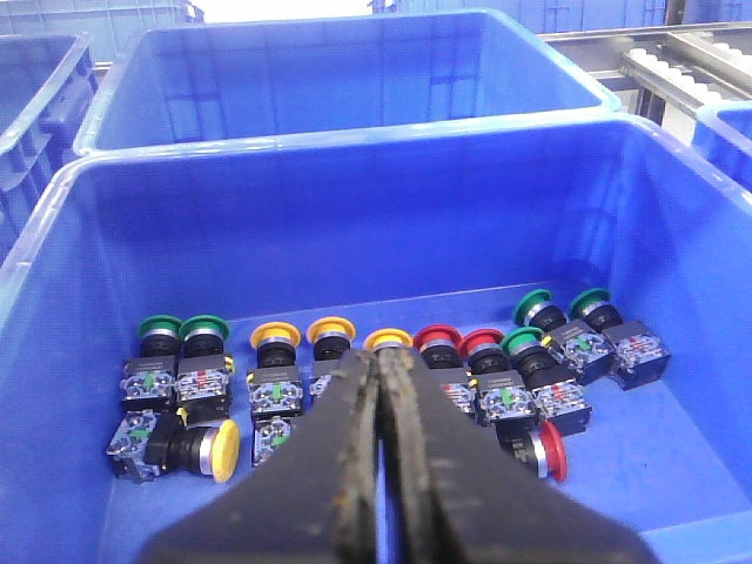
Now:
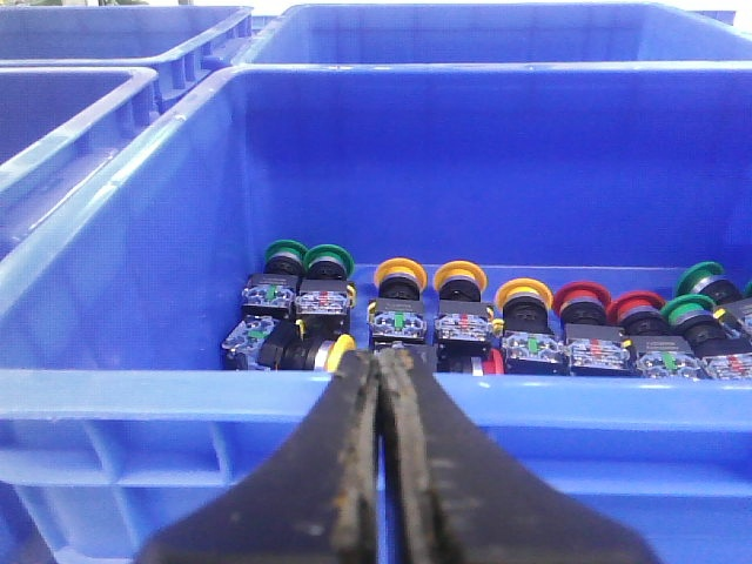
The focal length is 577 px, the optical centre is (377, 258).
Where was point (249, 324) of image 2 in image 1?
[131, 422]
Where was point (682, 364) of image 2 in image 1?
[516, 399]
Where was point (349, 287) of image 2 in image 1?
[227, 358]
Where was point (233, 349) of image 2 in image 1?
[118, 453]
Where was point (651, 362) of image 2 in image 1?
[492, 400]
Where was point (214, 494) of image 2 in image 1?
out of view
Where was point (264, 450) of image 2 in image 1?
out of view
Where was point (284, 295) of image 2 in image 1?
[163, 380]
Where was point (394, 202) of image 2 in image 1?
[261, 263]
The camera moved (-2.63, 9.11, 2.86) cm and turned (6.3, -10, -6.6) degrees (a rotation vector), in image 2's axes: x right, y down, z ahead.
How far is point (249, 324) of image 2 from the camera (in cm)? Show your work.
In image 1: (131, 422)
Lens distortion: small
With the camera's turn undone = (131, 422) rotated by (-6.3, 10, 6.6) degrees = (217, 457)
Shift in y = 457 - 324 = 133 px
Pixels from centre = 457 - 258 = 199 px
Depth = (focal length × move down - pixels from centre × move ahead) / shift = (577 × 9.11 - 199 × 2.86) / 133 = (5256.47 - 569.14) / 133 = 4687.33 / 133 = 35.2 cm
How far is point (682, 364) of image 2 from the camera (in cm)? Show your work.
In image 1: (516, 399)
Lens distortion: small
With the camera's turn undone = (516, 399) rotated by (-6.3, 10, 6.6) degrees = (613, 502)
Shift in y = 502 - 364 = 138 px
Pixels from centre = 502 - 258 = 244 px
Depth = (focal length × move down - pixels from centre × move ahead) / shift = (577 × 9.11 - 244 × 2.86) / 138 = (5256.47 - 697.84) / 138 = 4558.63 / 138 = 33.0 cm
